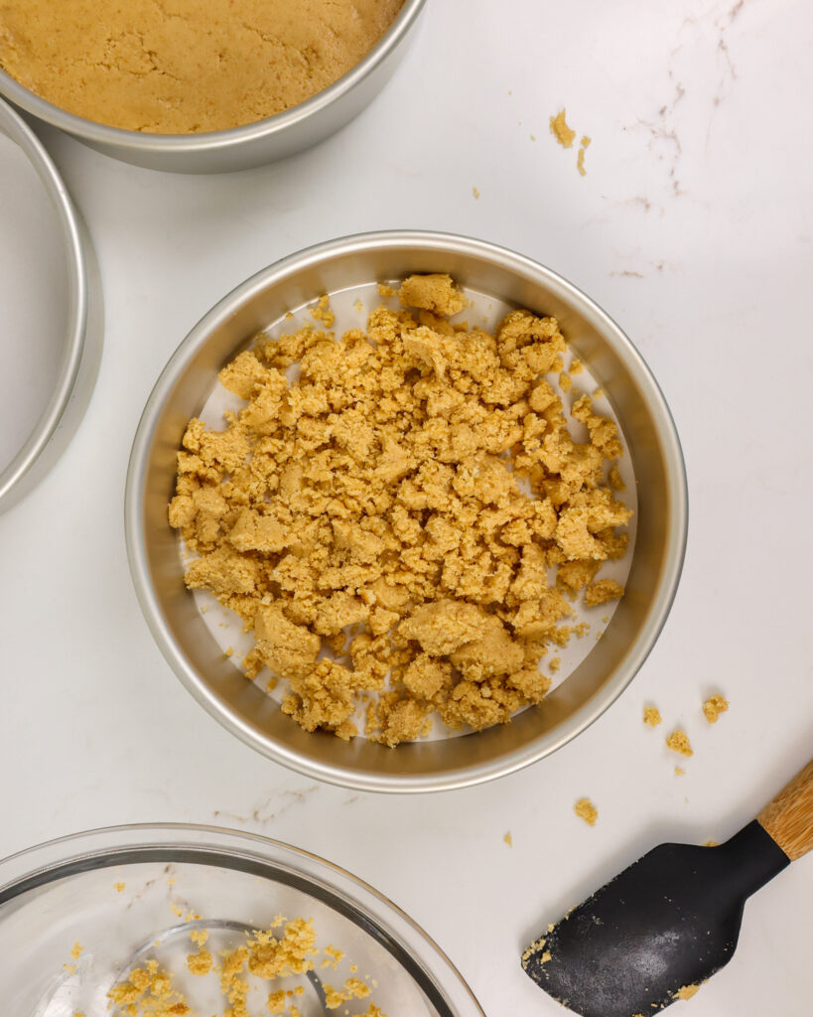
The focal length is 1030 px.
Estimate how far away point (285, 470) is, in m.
0.40
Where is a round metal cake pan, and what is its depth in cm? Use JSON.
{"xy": [438, 753], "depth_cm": 39.9}
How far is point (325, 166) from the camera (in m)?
0.42
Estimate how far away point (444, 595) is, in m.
0.39
